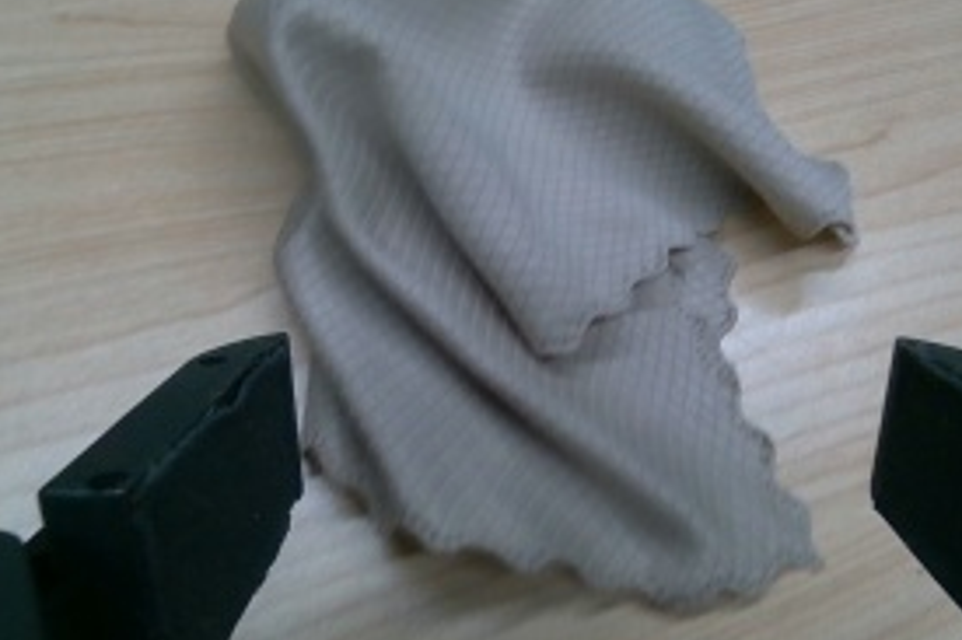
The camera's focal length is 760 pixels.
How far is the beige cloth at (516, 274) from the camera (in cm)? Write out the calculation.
True size ≈ 12.1 cm
Edge pixels: (299, 314), (846, 215)
Size in the image = √((846 - 299)² + (314 - 215)²) = 556 px
Distance = focal length × true size / size in the image = 760 × 12.1 / 556 = 16.5 cm
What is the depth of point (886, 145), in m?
0.195
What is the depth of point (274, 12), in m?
0.161
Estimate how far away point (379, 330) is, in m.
0.148
